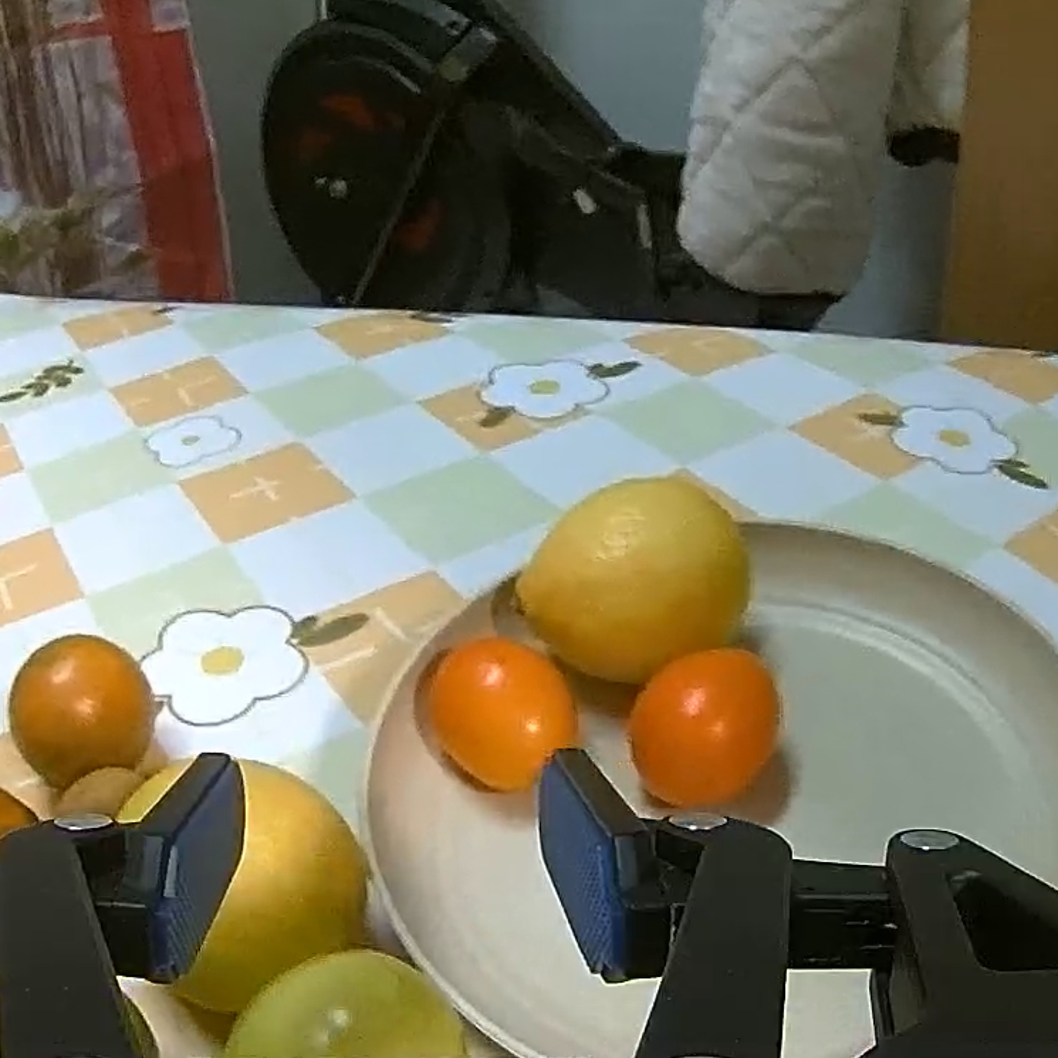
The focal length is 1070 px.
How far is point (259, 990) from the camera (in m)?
0.20
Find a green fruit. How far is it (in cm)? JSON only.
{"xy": [357, 1003], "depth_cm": 18.5}
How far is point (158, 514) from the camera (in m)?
0.41
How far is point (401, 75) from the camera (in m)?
1.21
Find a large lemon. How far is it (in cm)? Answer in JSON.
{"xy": [641, 574], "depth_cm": 27.0}
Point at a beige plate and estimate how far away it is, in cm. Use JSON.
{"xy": [933, 709], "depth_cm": 26.7}
